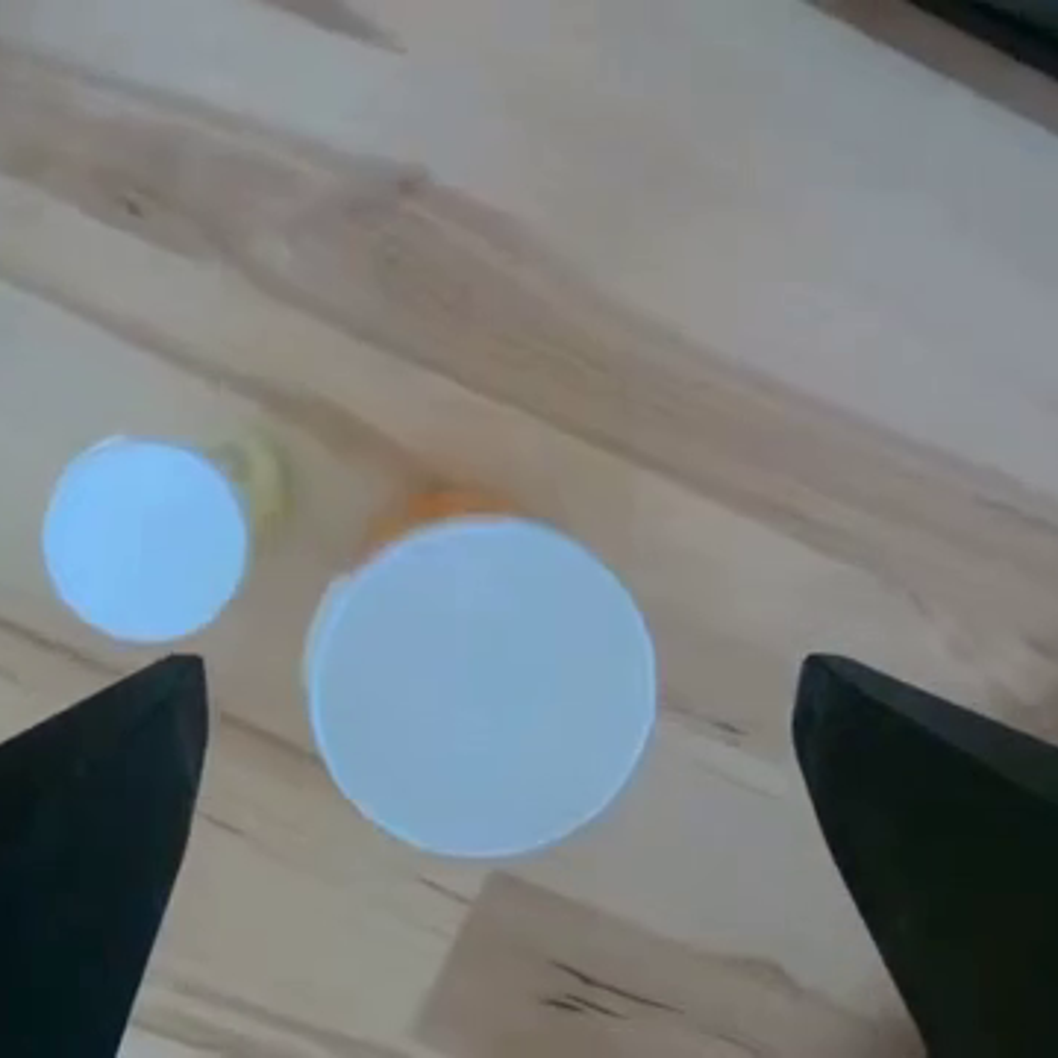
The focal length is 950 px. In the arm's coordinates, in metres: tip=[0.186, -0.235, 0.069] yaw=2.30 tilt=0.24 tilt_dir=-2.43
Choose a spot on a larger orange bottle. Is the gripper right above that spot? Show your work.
Larger orange bottle: pixel (480, 683)
Spot straight below the gripper: (504, 676)
Gap right in the image ≈ -0.003 m
Gap up in the image ≈ -0.001 m
Image right, in the arm's axes = (cos(yaw), sin(yaw)) = (cos(2.30), sin(2.30)) = (-0.666, 0.746)
Image up, in the arm's axes = (-sin(yaw), cos(yaw)) = (-0.746, -0.666)
Move = gap right × image right + gap up × image up = -0.003 × (-0.666, 0.746) + (-0.001) × (-0.746, -0.666) = (0.003, -0.002) m
Target = tip + move = (0.186, -0.235) + (0.003, -0.002) = (0.189, -0.237) m
Distance to move = √(0.003² + (-0.002)²) = 0.004 m
Lined up (within 0.02 m)? 0.004 < 0.02, so yes
